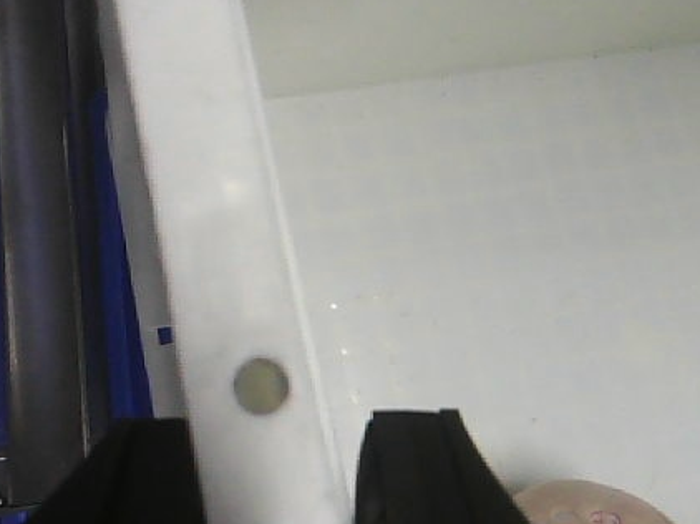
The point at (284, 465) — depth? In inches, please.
Roughly 3.4 inches.
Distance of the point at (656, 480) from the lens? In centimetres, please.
Roughly 33.2 centimetres.
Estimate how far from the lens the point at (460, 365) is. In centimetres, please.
Roughly 32.6 centimetres.
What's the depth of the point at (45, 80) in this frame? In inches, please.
Roughly 16.7 inches.
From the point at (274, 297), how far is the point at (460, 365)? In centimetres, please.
Roughly 24.5 centimetres.
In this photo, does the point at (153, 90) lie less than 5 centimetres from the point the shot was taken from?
Nope.
